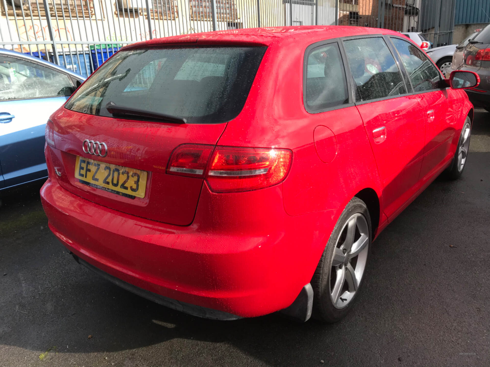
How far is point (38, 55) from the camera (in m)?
7.078
